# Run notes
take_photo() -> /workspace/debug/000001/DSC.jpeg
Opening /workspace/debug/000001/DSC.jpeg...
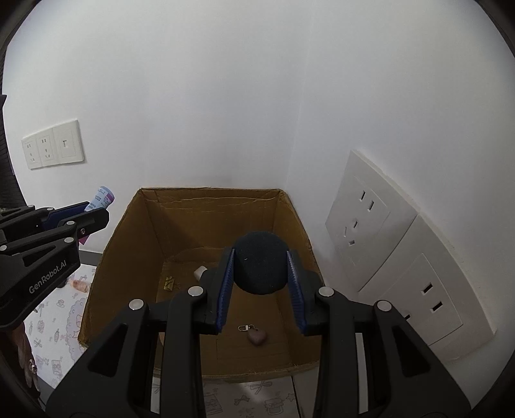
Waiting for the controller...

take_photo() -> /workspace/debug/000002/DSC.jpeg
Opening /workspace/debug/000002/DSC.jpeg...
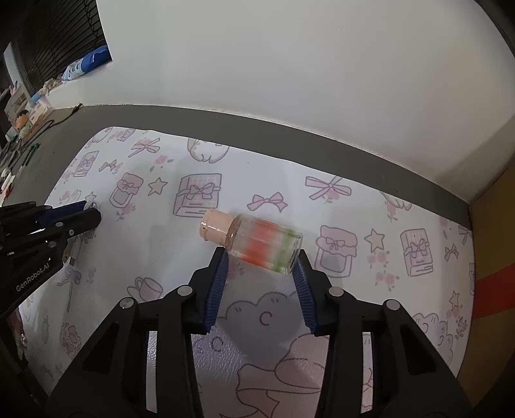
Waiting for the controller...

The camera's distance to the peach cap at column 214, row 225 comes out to 110 millimeters.
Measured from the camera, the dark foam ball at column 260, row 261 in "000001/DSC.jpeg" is 113 millimeters away.
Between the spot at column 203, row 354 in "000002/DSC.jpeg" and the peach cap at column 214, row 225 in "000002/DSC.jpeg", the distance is 84 millimeters.
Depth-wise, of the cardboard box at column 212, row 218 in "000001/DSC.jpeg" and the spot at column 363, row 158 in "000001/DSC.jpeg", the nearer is the spot at column 363, row 158 in "000001/DSC.jpeg".
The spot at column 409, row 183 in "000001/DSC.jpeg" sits 96 millimeters from the camera.
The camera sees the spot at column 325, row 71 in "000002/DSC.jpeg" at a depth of 125 millimeters.
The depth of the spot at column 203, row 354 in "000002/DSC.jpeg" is 94 millimeters.
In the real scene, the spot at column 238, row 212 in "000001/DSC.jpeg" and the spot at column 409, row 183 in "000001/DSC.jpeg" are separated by 292 millimeters, point to point.
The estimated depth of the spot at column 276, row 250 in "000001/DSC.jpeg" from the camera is 117 millimeters.
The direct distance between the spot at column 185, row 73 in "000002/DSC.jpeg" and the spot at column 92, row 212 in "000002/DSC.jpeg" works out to 170 millimeters.
